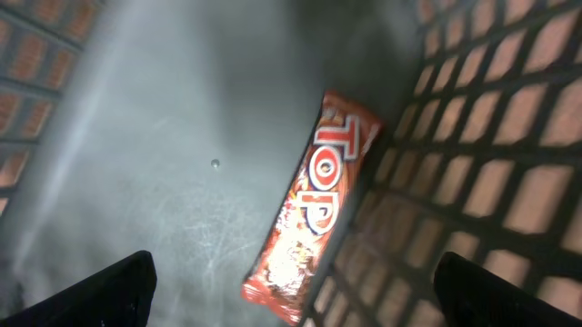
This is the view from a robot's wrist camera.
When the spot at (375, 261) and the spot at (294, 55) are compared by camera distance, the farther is the spot at (294, 55).
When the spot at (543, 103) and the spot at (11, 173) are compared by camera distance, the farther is the spot at (11, 173).
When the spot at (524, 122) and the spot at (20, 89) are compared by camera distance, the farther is the spot at (20, 89).
